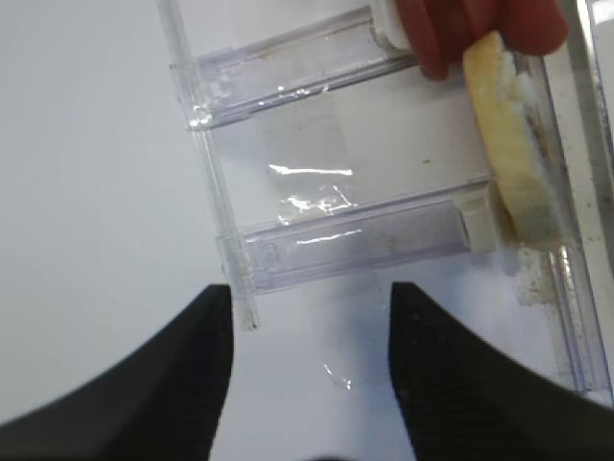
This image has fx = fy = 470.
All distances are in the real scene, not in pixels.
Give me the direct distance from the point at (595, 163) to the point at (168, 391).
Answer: 0.227 meters.
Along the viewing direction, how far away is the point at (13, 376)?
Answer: 0.323 meters.
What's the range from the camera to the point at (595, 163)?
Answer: 0.226 meters.
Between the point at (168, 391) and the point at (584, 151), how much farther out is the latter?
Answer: 0.155 meters.
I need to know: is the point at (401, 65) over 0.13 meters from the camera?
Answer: Yep.
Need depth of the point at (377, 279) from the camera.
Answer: 0.259 meters.
